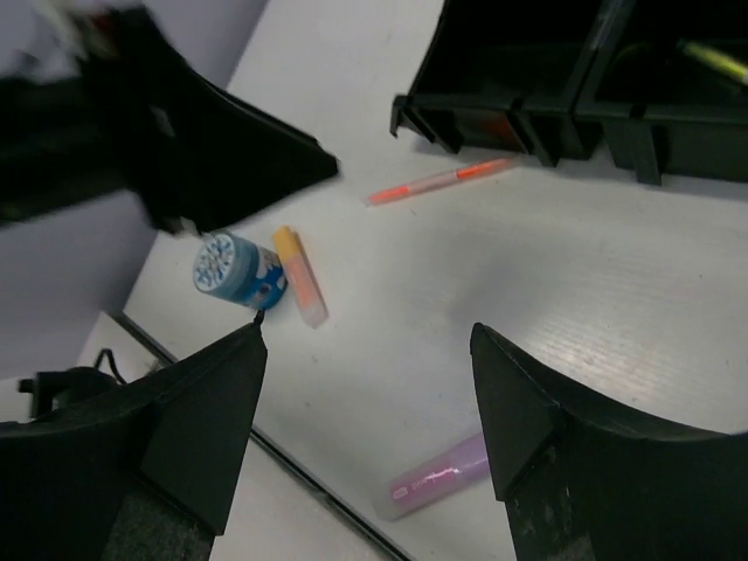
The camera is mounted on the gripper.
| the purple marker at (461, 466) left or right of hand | right |
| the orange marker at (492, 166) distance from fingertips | 264 mm |
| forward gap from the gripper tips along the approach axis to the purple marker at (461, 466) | 16 mm |
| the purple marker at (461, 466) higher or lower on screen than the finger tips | lower |
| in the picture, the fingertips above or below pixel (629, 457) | above |
